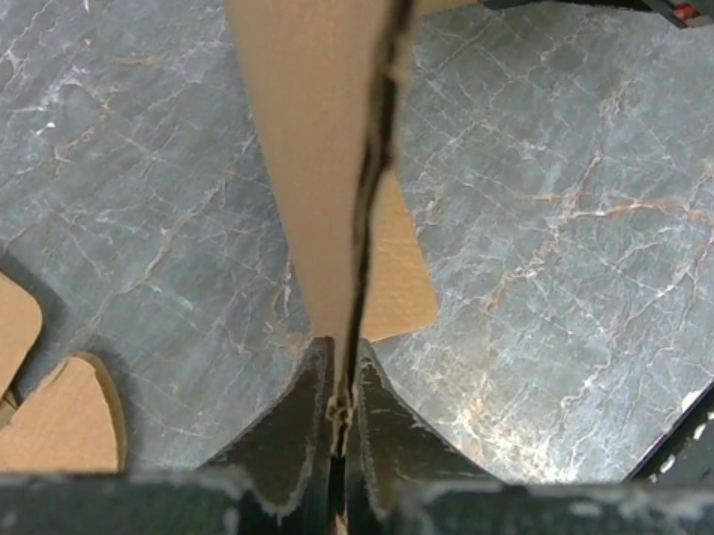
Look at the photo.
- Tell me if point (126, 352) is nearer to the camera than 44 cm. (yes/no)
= Yes.
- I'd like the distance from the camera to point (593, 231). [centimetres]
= 30.0
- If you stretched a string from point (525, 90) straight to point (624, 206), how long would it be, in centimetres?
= 7.3
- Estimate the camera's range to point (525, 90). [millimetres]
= 318
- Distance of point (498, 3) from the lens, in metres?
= 0.272
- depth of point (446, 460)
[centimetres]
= 8.1
